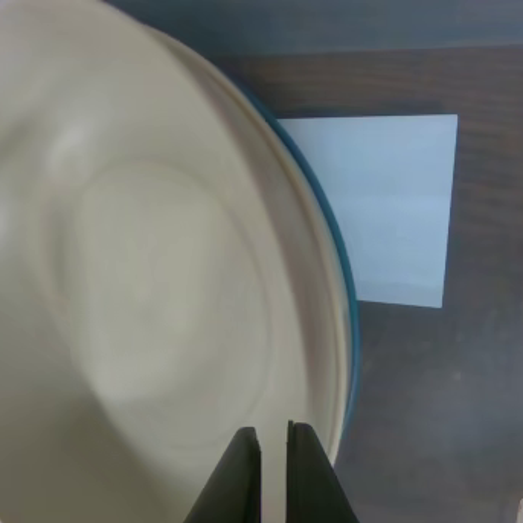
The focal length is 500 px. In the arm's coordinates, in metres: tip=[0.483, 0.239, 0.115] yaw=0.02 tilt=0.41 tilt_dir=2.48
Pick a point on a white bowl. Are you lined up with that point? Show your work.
White bowl: at (124, 313)
Going straight down, the gripper lands at: (352, 314)
Error right in the picture ~ -0.097 m
Error up in the picture ~ -0.004 m
Picture right, in the arm's axes = (cos(yaw), sin(yaw)) = (cos(0.02), sin(0.02)) = (1.000, 0.020)
Picture up, in the arm's axes = (-sin(yaw), cos(yaw)) = (-0.020, 1.000)
Move = error right * picture right + error up * picture up = -0.097 * (1.000, 0.020) + (-0.004) * (-0.020, 1.000) = (-0.097, -0.006) m
New position = tip + move = (0.483, 0.239) + (-0.097, -0.006) = (0.386, 0.233) m
Distance to move = sqrt((-0.097)**2 + (-0.006)**2) = 0.097 m
Lined up (within 0.02 m)? 0.097 >= 0.02, so no
